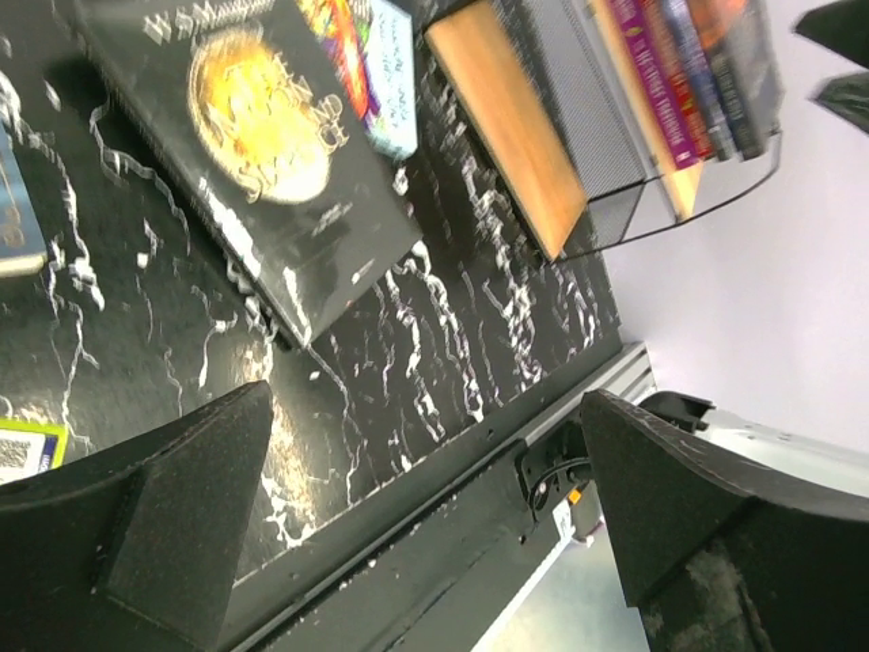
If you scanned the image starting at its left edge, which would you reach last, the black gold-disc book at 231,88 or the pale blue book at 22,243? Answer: the black gold-disc book
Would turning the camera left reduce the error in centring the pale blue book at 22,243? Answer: yes
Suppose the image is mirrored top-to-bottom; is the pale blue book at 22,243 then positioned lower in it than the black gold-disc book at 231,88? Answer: no
